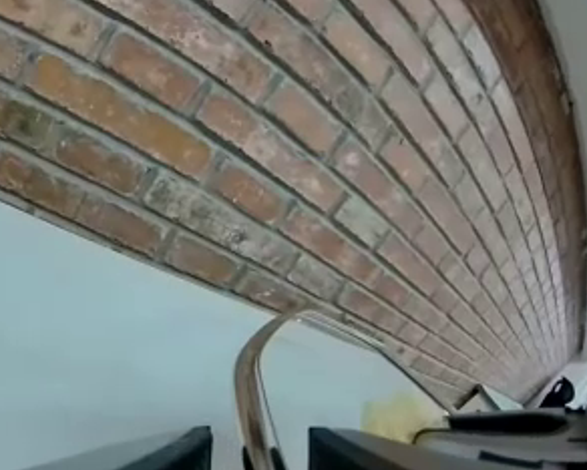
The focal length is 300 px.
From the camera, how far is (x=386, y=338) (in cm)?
68.9

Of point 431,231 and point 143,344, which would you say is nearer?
point 143,344

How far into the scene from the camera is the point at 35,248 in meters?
0.191

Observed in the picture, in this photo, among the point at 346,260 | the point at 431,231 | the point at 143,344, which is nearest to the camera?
the point at 143,344

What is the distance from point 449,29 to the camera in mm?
416

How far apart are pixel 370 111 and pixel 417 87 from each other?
0.091m

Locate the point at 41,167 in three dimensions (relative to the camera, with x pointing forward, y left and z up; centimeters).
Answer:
(29.2, 29.2, 9.0)

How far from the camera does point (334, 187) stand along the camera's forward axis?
0.456m

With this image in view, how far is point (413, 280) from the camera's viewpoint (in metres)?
0.628

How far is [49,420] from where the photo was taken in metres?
0.105

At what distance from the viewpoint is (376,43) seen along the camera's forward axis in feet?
1.274

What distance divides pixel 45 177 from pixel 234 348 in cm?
30.1

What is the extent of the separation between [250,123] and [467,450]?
382 mm

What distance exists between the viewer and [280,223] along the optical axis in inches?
17.60

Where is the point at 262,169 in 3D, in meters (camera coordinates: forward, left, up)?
(0.403, 0.040, 0.087)

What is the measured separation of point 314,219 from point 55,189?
1.168 feet

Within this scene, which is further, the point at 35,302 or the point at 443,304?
the point at 443,304

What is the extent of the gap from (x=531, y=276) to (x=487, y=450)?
1019mm

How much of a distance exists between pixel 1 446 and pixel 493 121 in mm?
745

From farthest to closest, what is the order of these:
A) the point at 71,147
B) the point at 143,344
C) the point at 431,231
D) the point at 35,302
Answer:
the point at 431,231, the point at 71,147, the point at 143,344, the point at 35,302

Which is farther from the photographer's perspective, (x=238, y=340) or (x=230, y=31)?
(x=230, y=31)

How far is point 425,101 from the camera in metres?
0.454

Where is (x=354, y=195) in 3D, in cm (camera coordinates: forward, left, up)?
(47.6, -9.5, 6.2)
